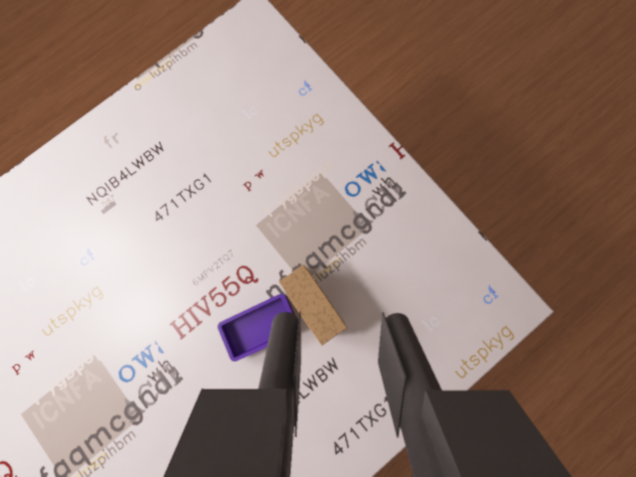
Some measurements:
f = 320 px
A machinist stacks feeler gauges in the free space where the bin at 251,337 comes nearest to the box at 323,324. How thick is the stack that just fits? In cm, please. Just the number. 0.7
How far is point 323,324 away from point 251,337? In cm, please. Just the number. 9.8
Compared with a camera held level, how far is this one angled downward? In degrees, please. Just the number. 82
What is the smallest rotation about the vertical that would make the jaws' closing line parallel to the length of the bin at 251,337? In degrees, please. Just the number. 26
